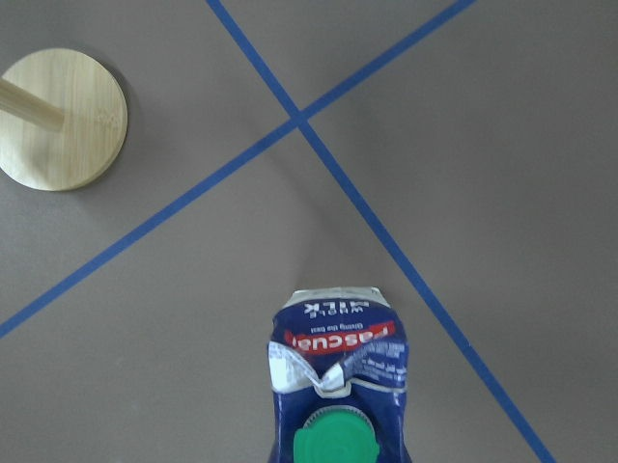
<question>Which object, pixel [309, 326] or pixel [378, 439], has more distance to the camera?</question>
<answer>pixel [309, 326]</answer>
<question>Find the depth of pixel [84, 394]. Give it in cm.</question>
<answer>39.2</answer>
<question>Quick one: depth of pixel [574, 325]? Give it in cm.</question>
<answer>37.4</answer>
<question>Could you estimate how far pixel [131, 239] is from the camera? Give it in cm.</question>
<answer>39.6</answer>
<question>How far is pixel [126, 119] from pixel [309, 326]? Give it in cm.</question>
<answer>27.1</answer>
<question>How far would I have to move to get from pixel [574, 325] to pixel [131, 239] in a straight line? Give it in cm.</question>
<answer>38.5</answer>
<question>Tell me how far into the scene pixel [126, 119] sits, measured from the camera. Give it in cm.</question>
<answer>39.5</answer>
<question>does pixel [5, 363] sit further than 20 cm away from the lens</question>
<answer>yes</answer>
